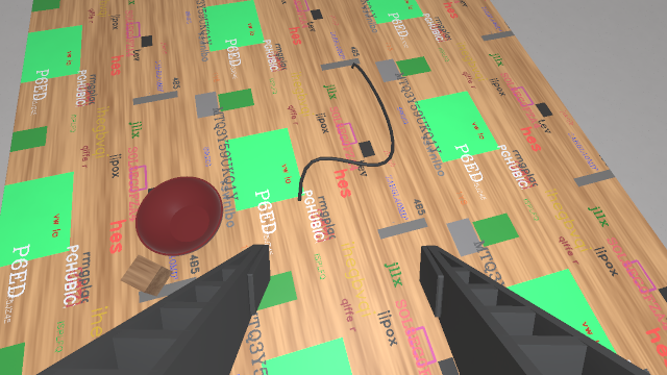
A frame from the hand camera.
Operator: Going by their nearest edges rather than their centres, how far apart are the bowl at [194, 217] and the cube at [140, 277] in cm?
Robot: About 0.9cm.
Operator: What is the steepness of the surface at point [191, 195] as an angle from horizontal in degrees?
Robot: About 45°.
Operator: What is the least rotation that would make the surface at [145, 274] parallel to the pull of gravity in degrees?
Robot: About 90°.
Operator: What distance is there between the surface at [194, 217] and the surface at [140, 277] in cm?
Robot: About 8.6cm.
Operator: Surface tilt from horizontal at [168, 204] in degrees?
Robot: About 45°.
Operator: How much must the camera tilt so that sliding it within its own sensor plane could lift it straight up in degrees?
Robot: About 64°.
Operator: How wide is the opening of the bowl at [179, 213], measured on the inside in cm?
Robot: About 9.0cm.
